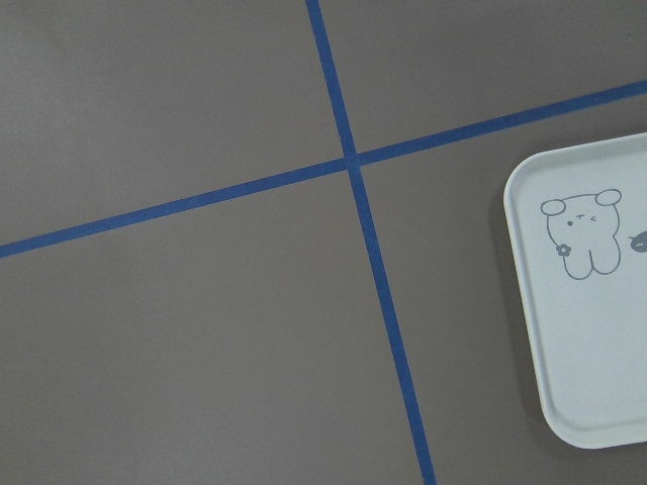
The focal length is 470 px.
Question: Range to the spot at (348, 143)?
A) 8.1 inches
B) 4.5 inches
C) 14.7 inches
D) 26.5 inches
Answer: C

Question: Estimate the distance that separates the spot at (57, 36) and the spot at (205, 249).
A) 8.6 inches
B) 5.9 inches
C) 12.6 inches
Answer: A

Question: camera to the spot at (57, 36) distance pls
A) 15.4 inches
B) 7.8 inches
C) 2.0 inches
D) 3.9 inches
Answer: A

